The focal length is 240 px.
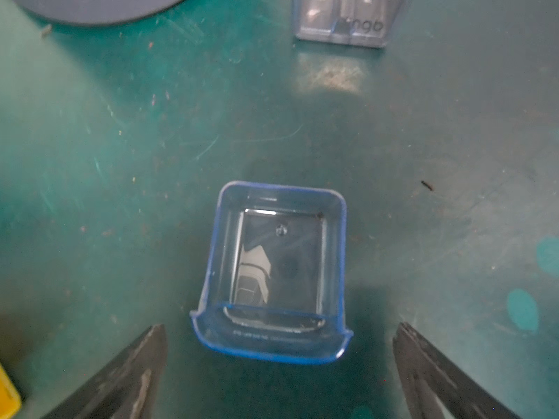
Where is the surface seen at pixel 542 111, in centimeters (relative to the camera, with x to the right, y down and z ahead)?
(13.6, -4.8, 12.2)

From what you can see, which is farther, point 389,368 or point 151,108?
point 151,108

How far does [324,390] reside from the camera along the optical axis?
106 mm

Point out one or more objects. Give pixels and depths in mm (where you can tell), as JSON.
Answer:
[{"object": "counter", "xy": [441, 126], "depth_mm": 122}, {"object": "clear boxy blue tray", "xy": [333, 253]}]

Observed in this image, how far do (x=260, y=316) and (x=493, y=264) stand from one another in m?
0.11

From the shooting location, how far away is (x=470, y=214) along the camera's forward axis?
11.5 cm

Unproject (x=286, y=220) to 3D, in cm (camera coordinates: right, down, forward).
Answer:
(0.4, 0.5, 11.7)

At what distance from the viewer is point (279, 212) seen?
0.386 feet

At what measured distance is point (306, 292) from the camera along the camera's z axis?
11.2cm

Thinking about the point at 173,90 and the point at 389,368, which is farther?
the point at 173,90

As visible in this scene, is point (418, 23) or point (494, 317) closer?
point (494, 317)

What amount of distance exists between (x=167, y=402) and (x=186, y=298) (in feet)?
0.14

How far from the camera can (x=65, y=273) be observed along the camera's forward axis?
0.12 meters

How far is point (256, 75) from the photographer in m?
0.13

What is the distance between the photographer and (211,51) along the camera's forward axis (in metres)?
0.13

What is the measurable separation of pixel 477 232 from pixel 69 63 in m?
0.24

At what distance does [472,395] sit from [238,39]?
0.17 meters

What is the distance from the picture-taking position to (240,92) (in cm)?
12.9
